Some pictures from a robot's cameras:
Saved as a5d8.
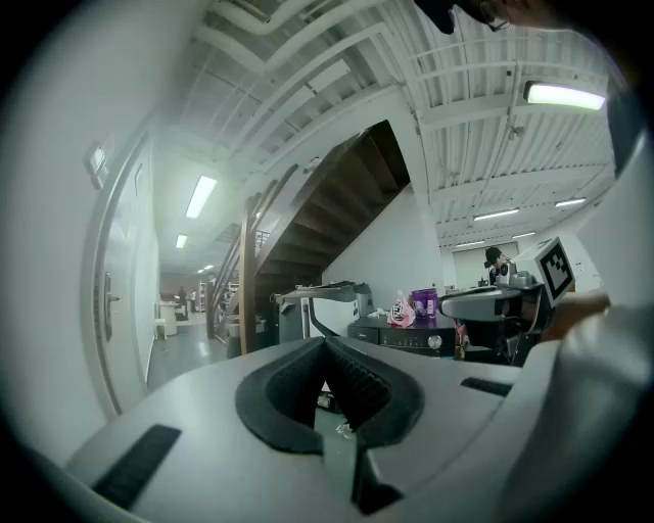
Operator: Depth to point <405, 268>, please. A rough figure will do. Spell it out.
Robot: Two hundred centimetres
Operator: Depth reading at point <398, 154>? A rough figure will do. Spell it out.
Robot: One hundred fifty-one centimetres
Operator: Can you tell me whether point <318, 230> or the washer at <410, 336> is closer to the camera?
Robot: The washer at <410, 336>
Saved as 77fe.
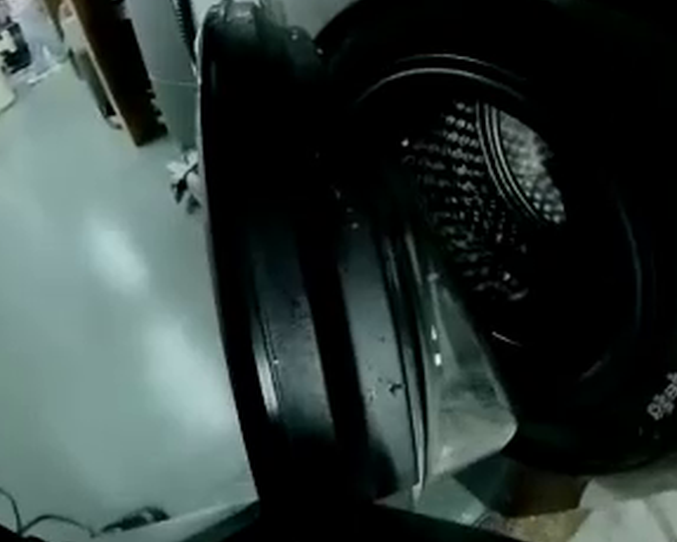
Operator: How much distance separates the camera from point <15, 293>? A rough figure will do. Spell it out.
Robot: One hundred two centimetres
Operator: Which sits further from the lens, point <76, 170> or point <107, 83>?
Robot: Point <76, 170>
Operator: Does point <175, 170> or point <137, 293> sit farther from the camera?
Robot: Point <175, 170>
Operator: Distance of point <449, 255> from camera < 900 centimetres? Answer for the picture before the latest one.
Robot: Yes
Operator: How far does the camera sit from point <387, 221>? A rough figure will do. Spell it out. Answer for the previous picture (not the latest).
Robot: Two hundred seventeen centimetres
